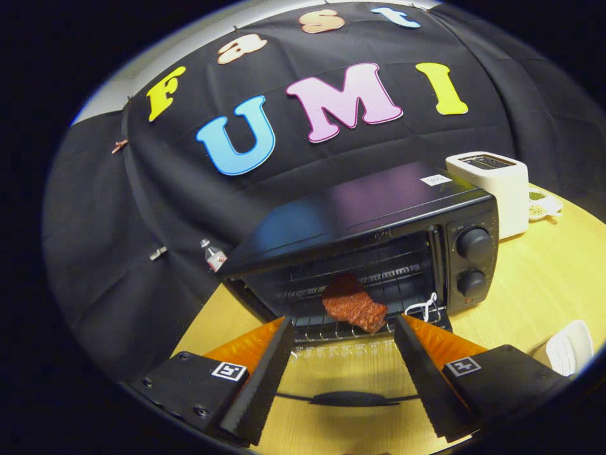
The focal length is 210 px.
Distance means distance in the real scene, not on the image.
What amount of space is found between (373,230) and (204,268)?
0.890m

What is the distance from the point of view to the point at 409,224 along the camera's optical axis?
0.499 feet

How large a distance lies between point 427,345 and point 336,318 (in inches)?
5.68

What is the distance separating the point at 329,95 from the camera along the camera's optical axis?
587mm

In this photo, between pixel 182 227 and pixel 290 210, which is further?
pixel 182 227

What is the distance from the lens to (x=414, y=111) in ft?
1.790

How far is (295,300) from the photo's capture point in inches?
13.34

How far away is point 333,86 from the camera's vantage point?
56.7 cm

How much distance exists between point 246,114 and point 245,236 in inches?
21.97

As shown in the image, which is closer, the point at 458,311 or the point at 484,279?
the point at 484,279

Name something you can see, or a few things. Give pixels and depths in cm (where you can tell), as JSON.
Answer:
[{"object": "wire rack", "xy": [334, 332]}, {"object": "white toaster", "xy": [492, 189]}, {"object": "food", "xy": [354, 305], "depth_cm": 21.1}, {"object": "toaster oven", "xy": [372, 253]}, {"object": "wooden table", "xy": [561, 278]}]

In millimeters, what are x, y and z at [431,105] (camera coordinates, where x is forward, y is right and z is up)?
(516, 434, 530)

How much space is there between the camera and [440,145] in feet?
1.881

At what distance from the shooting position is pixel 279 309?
1.003 ft

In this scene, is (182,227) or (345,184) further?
(182,227)

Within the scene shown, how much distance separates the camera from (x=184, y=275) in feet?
2.656

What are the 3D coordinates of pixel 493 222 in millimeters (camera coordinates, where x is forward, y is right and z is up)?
(131, 173, 8)

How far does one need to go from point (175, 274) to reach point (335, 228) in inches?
35.33
